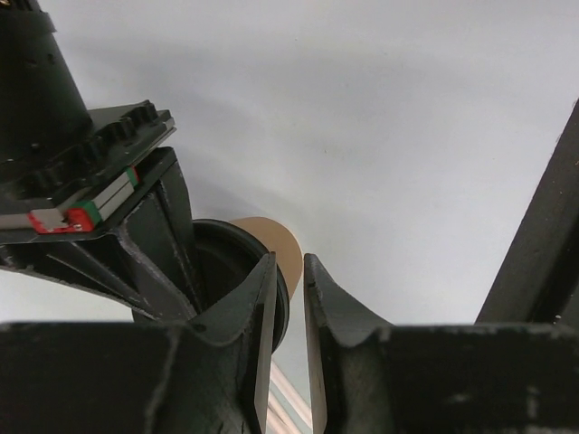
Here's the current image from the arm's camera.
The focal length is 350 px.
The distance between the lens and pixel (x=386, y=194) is 9.4 inches.
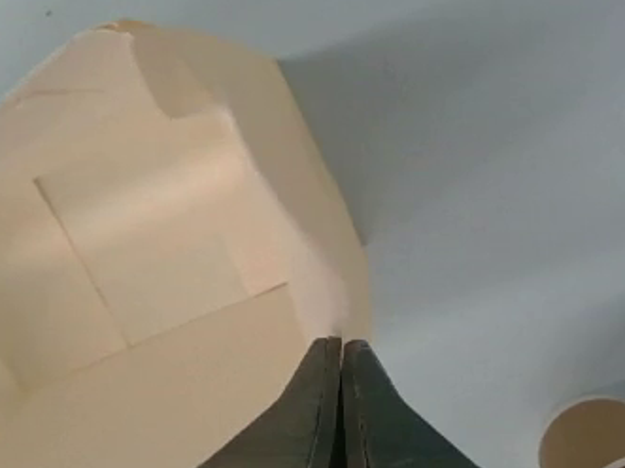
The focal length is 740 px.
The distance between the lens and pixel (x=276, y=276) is 15.3 inches.
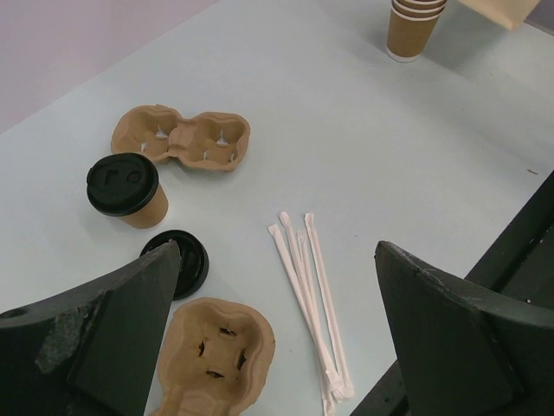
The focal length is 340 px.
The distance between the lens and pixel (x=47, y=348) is 2.6 inches.
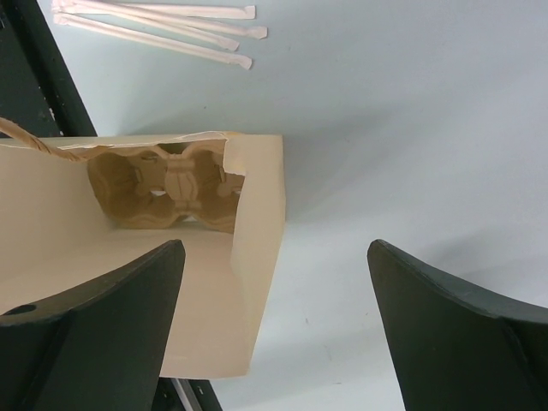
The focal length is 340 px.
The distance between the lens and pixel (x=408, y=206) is 15.9 inches.
